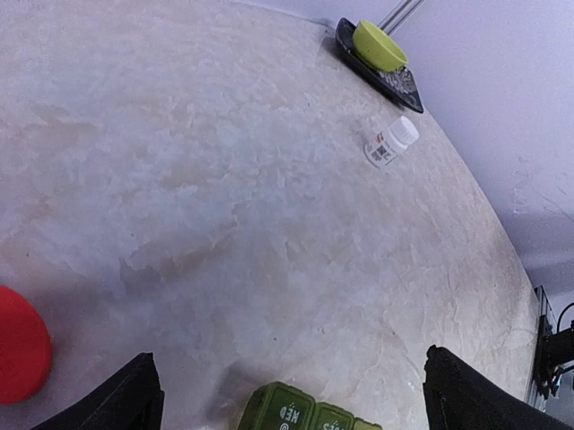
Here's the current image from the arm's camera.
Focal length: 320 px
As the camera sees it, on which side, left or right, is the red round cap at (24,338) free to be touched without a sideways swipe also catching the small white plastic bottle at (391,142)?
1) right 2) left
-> 2
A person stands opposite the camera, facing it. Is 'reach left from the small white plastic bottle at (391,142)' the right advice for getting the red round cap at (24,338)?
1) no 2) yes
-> 1
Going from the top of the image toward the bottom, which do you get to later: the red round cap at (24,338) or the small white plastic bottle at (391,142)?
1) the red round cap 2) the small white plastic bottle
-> 1
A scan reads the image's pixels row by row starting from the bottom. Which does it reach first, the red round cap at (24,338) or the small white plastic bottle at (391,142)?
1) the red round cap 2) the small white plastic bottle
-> 1
